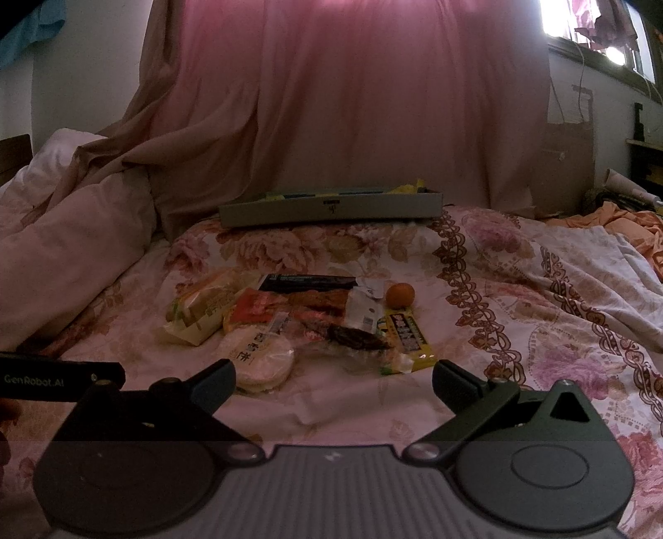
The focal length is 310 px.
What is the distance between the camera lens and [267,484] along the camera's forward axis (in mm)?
46

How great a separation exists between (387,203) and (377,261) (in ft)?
0.278

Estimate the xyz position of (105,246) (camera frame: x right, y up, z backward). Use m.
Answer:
(-0.356, 0.067, -0.382)

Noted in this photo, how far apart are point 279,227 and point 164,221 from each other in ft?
0.899

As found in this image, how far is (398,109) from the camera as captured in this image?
1.948 feet

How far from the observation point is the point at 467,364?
0.262 metres

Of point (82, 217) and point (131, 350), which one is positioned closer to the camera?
point (131, 350)

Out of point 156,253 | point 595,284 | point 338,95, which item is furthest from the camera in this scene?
point 338,95

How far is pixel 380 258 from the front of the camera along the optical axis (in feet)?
1.436

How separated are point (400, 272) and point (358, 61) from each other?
51.2cm

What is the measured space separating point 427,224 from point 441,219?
34 mm

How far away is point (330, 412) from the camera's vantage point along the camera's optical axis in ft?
0.771

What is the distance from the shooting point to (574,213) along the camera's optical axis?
0.741m

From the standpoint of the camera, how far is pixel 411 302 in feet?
1.194

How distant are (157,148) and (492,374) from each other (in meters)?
0.608

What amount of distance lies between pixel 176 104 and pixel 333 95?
1.200ft

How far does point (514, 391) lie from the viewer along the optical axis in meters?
0.077

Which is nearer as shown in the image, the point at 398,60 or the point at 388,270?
the point at 388,270

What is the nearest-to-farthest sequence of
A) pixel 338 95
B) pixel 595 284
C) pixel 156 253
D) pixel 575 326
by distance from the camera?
pixel 575 326 → pixel 595 284 → pixel 156 253 → pixel 338 95

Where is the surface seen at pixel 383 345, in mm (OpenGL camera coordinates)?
(47, -53, -283)

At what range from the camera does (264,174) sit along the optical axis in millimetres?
645

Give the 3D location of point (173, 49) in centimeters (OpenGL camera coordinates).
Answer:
(-36.1, 54.1, -46.7)

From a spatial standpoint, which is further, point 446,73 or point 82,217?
point 446,73
